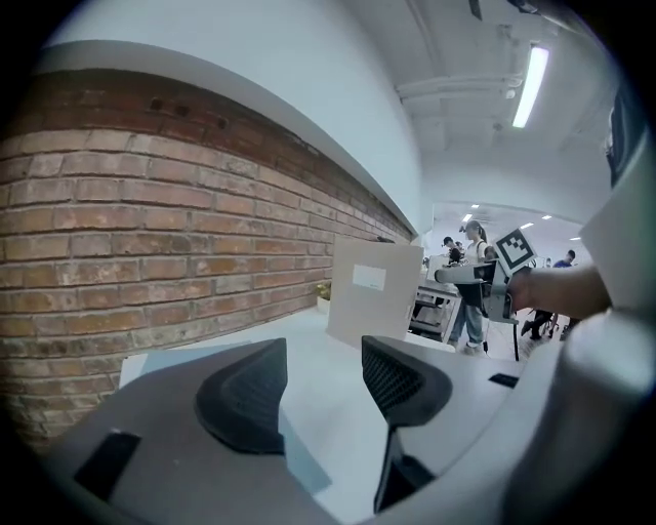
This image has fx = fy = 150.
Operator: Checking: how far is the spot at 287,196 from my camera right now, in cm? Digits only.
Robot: 52.8
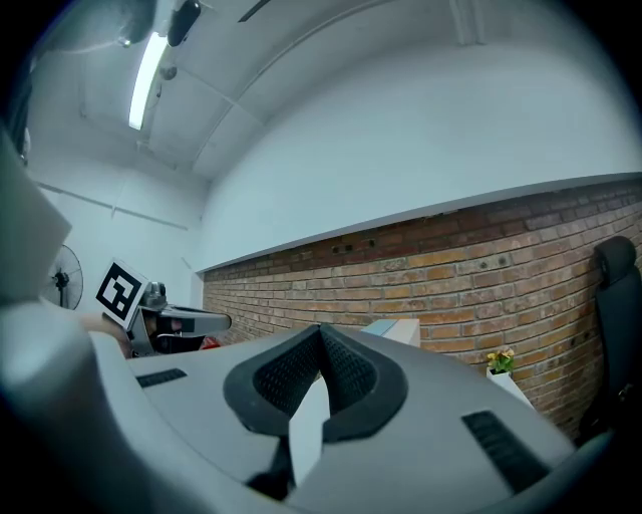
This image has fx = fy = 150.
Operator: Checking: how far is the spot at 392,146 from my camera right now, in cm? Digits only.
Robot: 55.7
